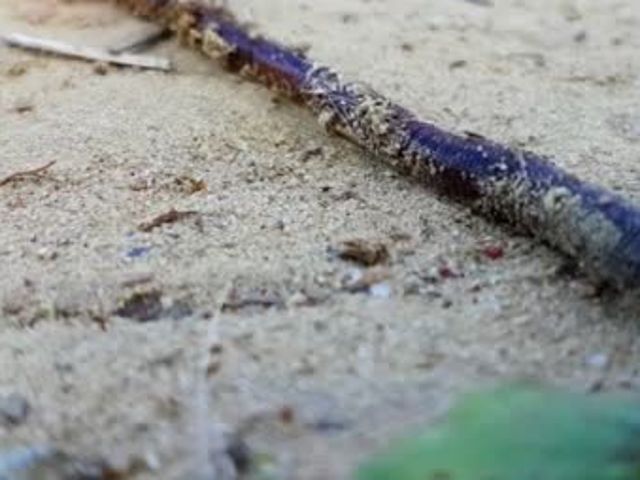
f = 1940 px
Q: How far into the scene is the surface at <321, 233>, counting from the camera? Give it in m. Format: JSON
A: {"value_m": 0.186}
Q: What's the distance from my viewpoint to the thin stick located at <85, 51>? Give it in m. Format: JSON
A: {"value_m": 0.229}
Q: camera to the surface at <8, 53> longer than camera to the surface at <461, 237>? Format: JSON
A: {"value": true}
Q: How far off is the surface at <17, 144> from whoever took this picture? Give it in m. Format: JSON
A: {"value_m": 0.205}
